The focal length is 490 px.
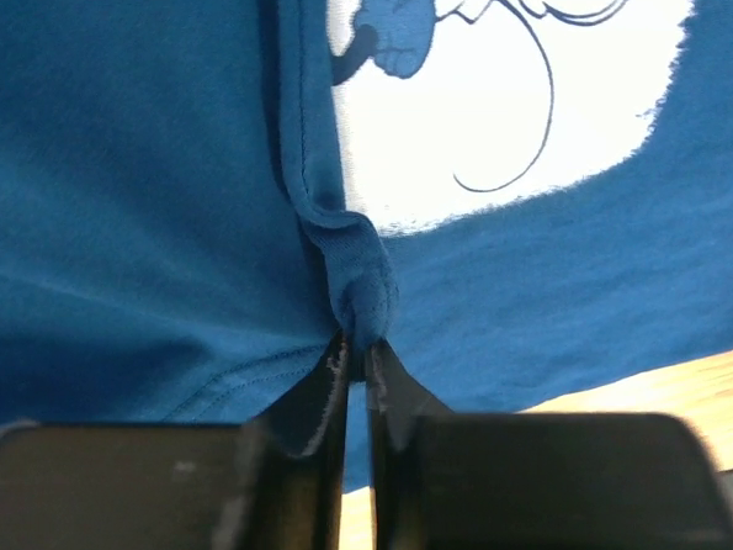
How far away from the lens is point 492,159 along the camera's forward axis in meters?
0.15

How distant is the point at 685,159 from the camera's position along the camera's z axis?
0.16 metres

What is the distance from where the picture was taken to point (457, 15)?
4.72 inches

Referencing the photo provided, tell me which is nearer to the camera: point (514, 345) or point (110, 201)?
point (110, 201)

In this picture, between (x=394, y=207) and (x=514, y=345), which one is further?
(x=514, y=345)

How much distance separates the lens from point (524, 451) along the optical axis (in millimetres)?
33

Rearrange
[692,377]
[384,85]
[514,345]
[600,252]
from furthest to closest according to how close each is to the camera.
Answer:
[692,377], [514,345], [600,252], [384,85]

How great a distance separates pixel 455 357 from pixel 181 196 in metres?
0.12

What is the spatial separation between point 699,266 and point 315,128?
0.575ft

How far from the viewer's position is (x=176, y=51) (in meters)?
0.11

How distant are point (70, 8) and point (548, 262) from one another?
0.16 metres

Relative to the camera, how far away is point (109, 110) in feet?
0.38

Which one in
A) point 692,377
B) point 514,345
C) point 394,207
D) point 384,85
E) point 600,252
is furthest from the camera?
point 692,377

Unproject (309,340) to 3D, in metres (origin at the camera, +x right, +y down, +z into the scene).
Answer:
(-0.020, 0.023, 0.169)

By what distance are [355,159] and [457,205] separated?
38mm

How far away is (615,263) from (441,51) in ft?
0.38

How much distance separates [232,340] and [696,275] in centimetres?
19.3

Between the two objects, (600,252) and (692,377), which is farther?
(692,377)

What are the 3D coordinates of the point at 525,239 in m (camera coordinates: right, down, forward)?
(0.056, -0.012, 0.170)

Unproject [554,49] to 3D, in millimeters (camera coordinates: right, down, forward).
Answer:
(51, -61, 131)

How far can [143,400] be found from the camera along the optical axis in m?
0.17

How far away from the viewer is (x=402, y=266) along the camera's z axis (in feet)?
0.54

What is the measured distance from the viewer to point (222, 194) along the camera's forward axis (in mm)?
135
